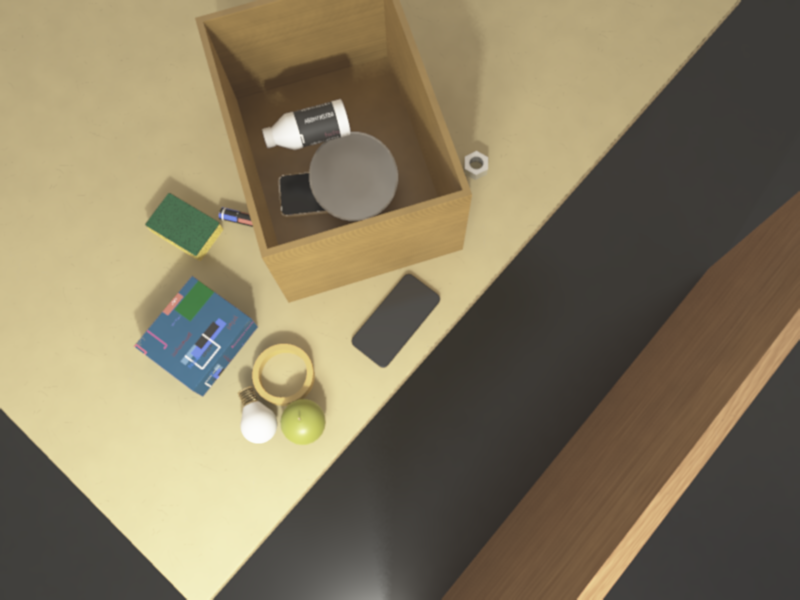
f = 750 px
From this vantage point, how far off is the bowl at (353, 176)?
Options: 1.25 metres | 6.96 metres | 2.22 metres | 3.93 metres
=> 1.25 metres
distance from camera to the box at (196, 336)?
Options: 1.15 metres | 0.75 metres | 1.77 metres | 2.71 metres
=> 1.15 metres
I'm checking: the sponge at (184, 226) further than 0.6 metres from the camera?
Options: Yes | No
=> Yes
